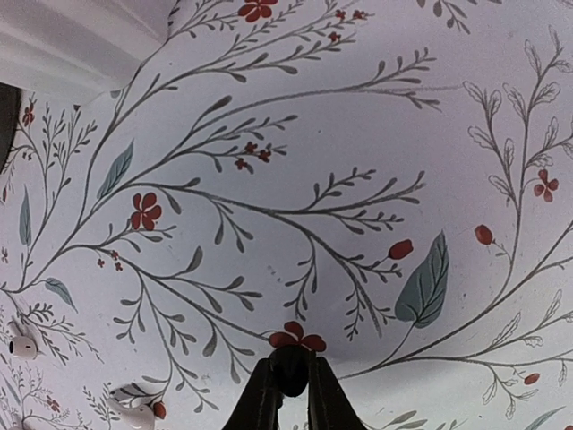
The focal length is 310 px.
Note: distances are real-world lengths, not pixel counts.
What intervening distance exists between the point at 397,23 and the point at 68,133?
0.489 feet

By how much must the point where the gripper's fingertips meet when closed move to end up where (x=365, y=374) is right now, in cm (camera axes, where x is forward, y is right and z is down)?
(0.5, 2.7, 0.6)

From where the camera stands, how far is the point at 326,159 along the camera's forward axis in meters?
0.098

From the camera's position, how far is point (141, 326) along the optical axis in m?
0.113

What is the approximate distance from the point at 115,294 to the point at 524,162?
17.0 cm

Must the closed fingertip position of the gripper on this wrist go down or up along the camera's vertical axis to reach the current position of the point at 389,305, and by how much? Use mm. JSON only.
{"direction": "up", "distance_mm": 21}

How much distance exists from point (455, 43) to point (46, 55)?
140 mm

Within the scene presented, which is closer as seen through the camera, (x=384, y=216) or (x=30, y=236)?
(x=384, y=216)

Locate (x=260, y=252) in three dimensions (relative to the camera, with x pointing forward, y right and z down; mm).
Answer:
(103, -9, 13)

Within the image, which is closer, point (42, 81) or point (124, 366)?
point (42, 81)

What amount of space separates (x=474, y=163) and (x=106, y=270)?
150 millimetres

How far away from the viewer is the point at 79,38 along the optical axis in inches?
2.78

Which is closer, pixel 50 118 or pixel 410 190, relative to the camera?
pixel 410 190

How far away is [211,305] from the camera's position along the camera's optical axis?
10.7 centimetres

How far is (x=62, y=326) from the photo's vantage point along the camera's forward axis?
4.87 inches

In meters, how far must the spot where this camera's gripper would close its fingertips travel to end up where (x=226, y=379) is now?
0.032

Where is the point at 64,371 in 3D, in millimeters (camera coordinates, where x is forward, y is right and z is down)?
(127, -129, 91)

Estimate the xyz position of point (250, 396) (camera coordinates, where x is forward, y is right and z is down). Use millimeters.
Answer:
(68, -10, 47)

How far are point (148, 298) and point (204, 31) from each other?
0.109 meters

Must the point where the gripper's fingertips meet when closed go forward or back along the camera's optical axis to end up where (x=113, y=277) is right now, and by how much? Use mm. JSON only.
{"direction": "forward", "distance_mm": 21}

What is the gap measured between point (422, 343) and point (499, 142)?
76mm

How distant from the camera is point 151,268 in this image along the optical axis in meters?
0.111

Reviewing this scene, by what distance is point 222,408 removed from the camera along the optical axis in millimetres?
109

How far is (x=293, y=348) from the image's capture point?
0.097 meters

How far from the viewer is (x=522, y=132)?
0.279 ft
